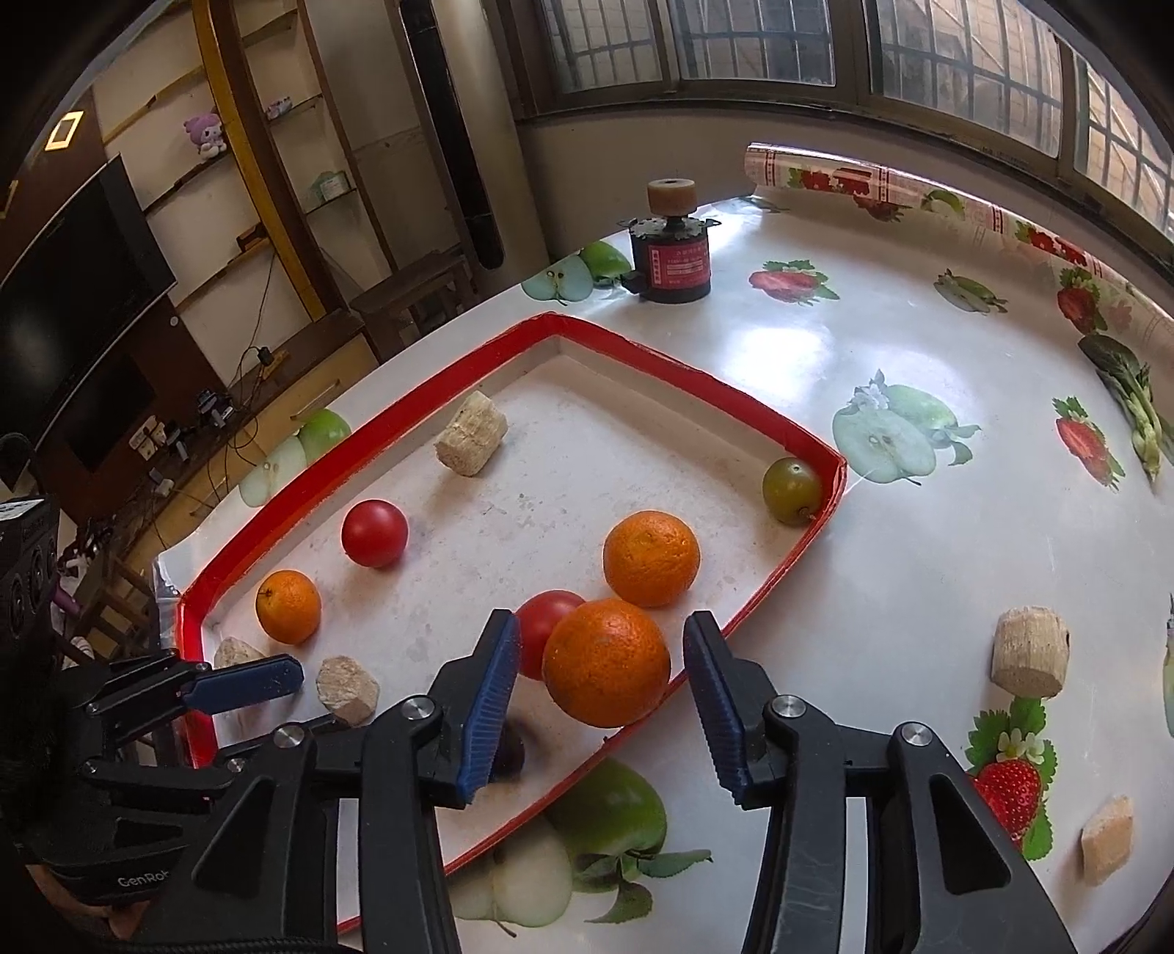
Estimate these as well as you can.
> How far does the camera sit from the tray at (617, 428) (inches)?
9.1 inches
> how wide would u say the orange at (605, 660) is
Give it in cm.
3.5 centimetres
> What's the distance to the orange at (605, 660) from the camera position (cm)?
11.1 centimetres
